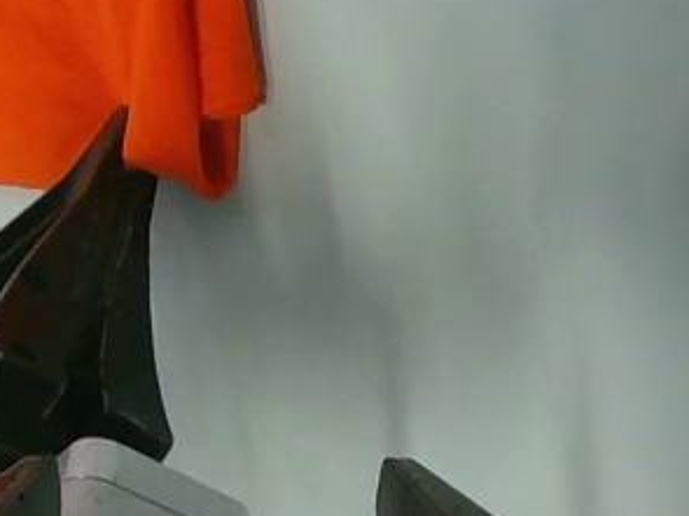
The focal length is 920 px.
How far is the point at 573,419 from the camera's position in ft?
0.735

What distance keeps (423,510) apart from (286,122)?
168mm

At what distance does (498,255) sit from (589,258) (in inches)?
0.96

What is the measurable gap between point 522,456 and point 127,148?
14.2cm

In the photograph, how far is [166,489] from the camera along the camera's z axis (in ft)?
0.572

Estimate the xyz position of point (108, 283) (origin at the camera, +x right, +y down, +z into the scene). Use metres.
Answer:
(-0.064, 0.007, 0.244)

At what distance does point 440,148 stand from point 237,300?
114 millimetres

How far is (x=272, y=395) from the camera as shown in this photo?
31.9 centimetres

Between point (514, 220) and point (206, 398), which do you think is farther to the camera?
point (206, 398)

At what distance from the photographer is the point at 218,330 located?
0.330 metres

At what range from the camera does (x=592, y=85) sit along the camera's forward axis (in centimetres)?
19.4

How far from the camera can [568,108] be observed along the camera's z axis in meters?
0.200

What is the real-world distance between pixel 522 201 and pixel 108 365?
107mm

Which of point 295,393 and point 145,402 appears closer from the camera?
point 145,402

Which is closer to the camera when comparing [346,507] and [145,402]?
[145,402]

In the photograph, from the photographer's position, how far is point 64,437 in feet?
0.716

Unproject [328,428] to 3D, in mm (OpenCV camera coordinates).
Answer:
(-6, 56, 300)

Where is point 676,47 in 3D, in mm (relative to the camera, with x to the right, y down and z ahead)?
(59, -38, 180)

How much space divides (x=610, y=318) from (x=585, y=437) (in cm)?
3.3

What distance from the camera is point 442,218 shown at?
235 mm

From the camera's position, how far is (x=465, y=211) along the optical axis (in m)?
0.228
